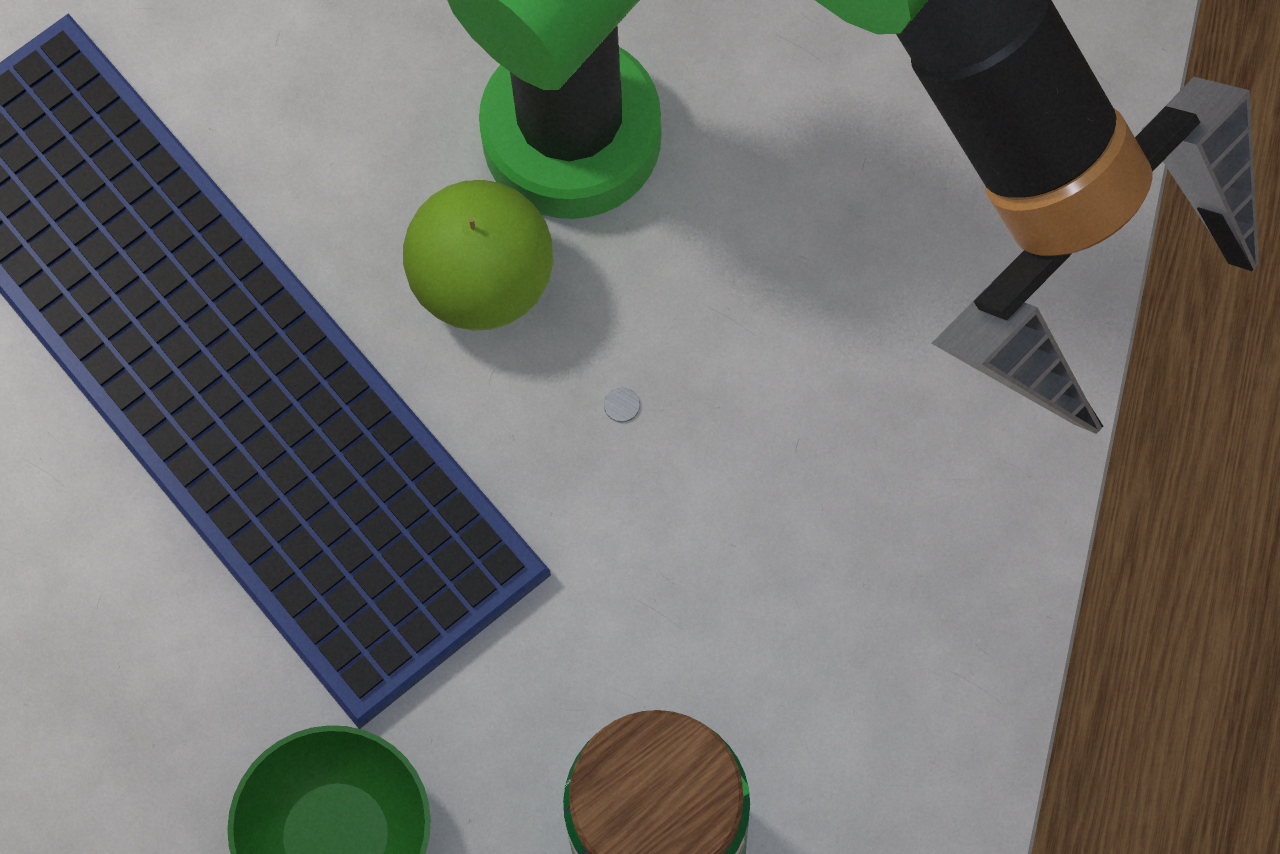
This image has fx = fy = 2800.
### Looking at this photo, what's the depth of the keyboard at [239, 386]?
151 cm

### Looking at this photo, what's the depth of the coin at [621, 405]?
152 cm

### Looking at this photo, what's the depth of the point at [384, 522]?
149 cm

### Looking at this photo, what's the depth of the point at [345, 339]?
153 cm

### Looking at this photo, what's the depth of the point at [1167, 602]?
232 cm

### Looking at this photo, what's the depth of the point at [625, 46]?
160 cm

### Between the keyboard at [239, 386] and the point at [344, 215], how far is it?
12 cm

